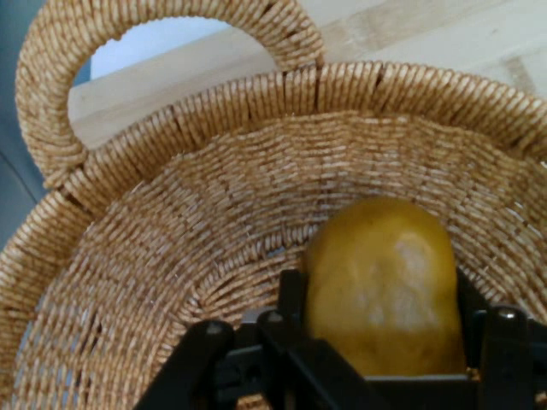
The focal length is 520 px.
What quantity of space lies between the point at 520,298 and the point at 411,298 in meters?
0.080

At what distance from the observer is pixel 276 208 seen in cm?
23.2

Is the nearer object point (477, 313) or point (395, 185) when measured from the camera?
point (477, 313)

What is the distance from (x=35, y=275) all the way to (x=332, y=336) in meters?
0.113

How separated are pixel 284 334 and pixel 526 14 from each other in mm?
202

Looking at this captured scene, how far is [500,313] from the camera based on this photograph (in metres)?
0.135

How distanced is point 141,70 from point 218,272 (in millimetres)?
119

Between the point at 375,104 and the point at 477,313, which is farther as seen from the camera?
the point at 375,104

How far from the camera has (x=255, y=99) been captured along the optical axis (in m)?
0.185

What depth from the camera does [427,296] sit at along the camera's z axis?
6.07 inches

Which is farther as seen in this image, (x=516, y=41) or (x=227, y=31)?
(x=227, y=31)

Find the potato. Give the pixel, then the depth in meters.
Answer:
(379,255), 0.159 meters

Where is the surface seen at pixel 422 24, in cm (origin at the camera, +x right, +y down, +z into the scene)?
(7.2, -8.7, 25.1)

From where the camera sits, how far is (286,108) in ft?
0.625

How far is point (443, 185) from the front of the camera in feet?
0.692

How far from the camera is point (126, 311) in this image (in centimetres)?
23.0

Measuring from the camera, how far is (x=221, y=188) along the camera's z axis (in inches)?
8.89

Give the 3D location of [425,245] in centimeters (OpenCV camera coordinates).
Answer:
(4.7, 1.3, 16.0)
